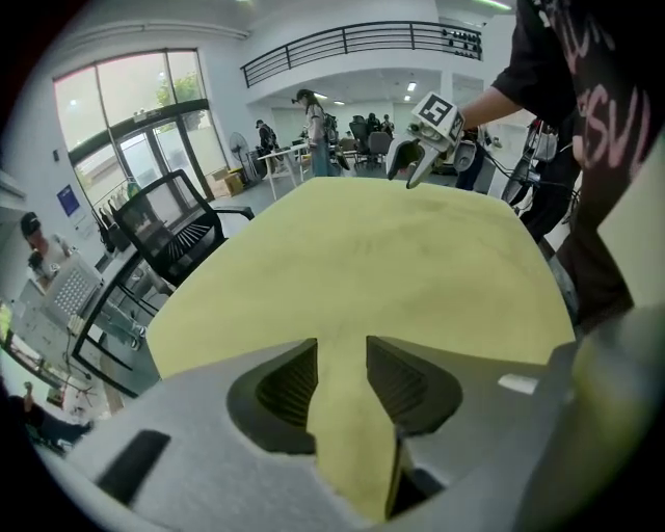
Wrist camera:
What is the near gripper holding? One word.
Nothing
What's farther from the viewpoint: the surface at (256, 169) or the surface at (254, 229)?
the surface at (256, 169)
Give me the depth of the surface at (395, 143). Give it in centimetres. A rough figure will do.
about 30 cm
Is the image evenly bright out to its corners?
No, the corners are dark, while the middle of the room is brightly lit.
Which of these two is further from the camera: the spot seen at (364, 250), the surface at (446, 170)?
the surface at (446, 170)
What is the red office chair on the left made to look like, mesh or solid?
Mesh, but it's black, not red.
Based on this photo, what's the distance between the surface at (324, 271) and the spot seen at (364, 250), in centimetres? A rough figure will do.
about 8 cm
